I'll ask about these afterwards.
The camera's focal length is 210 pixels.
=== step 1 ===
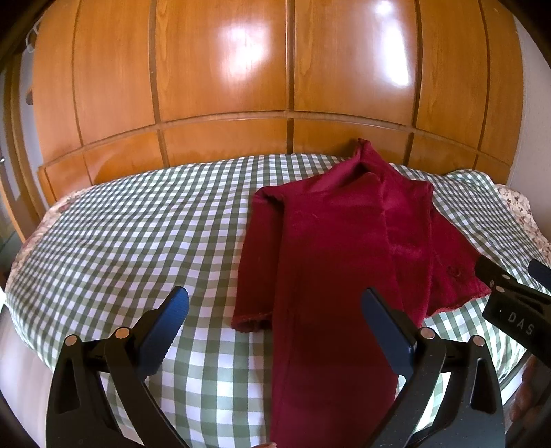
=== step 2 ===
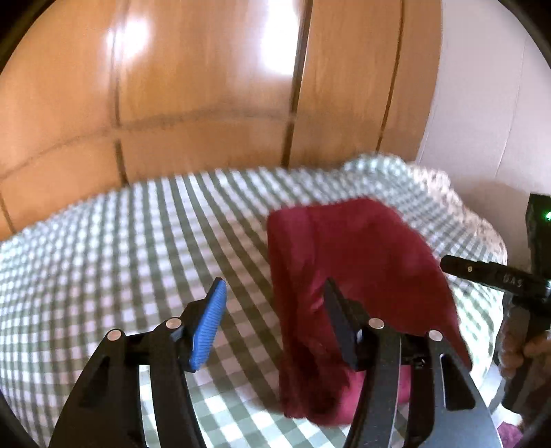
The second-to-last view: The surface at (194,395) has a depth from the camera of 148 mm.
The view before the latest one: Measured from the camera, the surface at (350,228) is 293 mm away.
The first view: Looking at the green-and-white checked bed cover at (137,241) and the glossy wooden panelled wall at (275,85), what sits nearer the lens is the green-and-white checked bed cover.
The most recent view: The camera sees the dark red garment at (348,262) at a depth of 204 mm.
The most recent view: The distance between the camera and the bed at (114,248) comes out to 250 mm.
